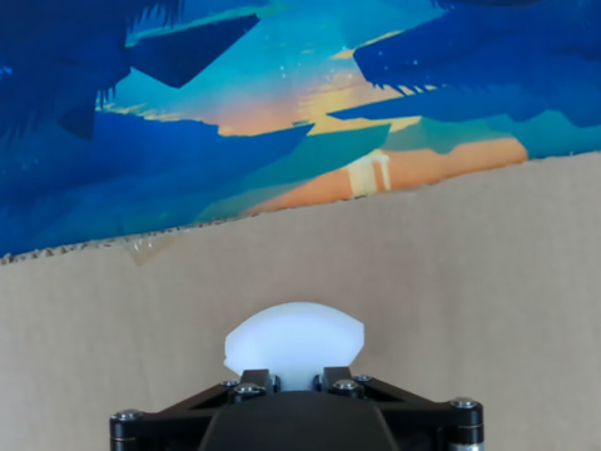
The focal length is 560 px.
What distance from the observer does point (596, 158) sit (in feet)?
0.911

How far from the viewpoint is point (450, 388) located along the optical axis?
283 mm

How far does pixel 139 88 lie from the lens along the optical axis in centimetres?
29.0

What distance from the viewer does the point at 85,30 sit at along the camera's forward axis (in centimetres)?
29.0

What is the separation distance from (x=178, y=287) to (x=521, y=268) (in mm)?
172

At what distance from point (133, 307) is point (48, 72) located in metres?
0.128

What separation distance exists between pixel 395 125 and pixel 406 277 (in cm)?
7.6

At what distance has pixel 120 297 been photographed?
290 millimetres

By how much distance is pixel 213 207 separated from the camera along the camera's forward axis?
290 millimetres

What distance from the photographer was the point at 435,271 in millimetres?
282

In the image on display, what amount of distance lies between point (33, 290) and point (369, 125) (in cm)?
19.2

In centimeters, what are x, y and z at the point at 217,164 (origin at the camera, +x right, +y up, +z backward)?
(-4.3, 3.1, -28.9)

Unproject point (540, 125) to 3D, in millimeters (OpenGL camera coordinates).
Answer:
(119, 49, -282)

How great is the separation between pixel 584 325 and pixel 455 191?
3.60 inches

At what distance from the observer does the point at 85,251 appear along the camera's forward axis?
0.952ft

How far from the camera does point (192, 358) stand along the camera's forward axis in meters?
0.289

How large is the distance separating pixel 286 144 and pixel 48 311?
0.490ft

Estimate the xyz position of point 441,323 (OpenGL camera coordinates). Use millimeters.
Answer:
(71, -49, -283)
